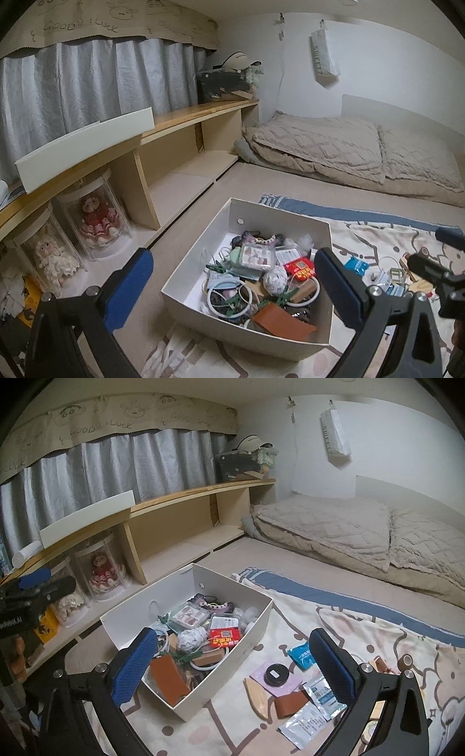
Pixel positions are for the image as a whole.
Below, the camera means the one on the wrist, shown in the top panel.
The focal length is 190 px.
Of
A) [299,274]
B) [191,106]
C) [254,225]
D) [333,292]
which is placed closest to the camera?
[333,292]

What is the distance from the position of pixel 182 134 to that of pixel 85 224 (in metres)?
0.67

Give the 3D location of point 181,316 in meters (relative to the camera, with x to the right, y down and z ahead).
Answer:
(-0.087, 0.213, 0.265)

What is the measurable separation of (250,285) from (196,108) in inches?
29.61

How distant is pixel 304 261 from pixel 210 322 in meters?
0.25

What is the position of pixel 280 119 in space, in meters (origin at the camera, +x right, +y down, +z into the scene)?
(0.280, -0.410, 1.075)

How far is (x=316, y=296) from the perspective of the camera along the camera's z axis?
11.55 inches

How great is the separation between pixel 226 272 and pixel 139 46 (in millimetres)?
930

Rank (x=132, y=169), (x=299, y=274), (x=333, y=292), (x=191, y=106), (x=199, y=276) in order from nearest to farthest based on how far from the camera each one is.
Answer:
(x=333, y=292) → (x=299, y=274) → (x=199, y=276) → (x=132, y=169) → (x=191, y=106)

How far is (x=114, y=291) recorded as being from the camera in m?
0.06

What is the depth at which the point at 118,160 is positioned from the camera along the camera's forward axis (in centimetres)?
44.9

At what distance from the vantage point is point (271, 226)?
0.49 meters

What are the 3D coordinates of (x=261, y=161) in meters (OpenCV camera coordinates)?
(0.144, -0.137, 0.957)

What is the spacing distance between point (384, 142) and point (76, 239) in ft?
4.51

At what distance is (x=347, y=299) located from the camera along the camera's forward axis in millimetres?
65

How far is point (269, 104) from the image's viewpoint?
120.1cm

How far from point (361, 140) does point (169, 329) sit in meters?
1.10

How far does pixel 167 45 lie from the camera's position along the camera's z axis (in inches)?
29.66

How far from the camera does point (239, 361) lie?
0.768 ft

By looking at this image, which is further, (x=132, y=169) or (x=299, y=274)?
(x=132, y=169)

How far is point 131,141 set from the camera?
394 mm

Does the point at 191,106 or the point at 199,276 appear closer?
the point at 199,276

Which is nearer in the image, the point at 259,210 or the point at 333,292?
the point at 333,292
